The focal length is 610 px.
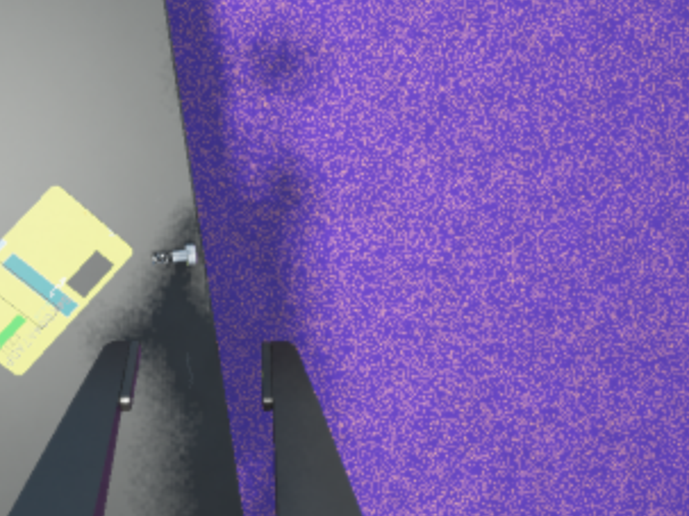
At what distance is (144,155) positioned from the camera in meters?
0.31

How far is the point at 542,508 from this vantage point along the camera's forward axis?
4.491ft

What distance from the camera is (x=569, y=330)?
1313 mm

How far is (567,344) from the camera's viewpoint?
1317 mm

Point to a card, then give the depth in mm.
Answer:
(35,280), 297 mm

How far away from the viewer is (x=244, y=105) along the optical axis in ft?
3.10

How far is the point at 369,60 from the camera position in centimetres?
102.0

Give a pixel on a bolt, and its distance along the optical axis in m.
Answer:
(178, 255), 0.319 m

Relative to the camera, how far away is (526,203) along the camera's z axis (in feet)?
3.98
